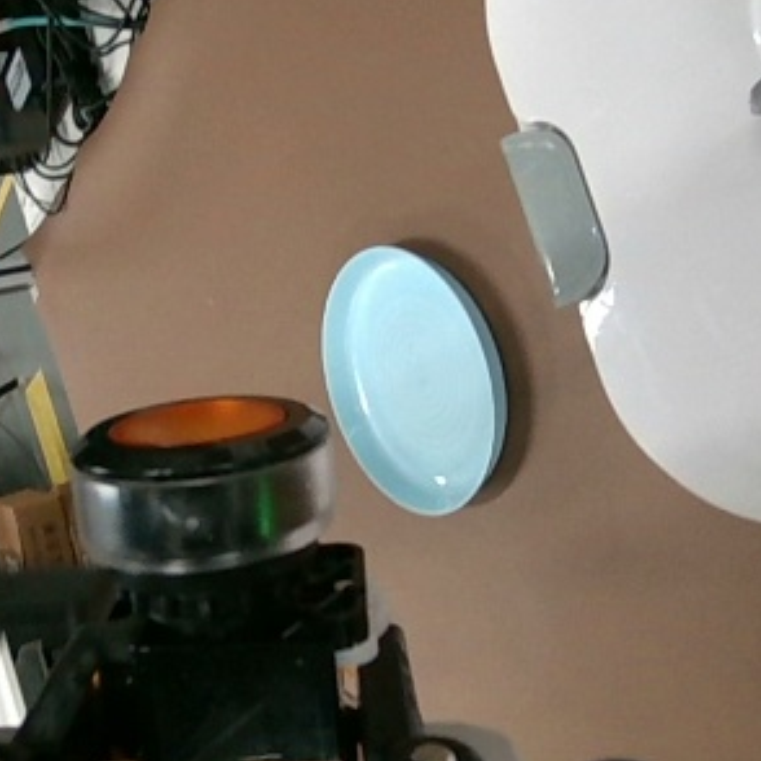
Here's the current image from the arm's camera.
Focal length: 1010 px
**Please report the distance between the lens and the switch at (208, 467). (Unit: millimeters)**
The switch at (208, 467) has a depth from the camera of 125 mm.

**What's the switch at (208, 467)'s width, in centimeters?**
Edge to edge, the switch at (208, 467) spans 3.4 cm.

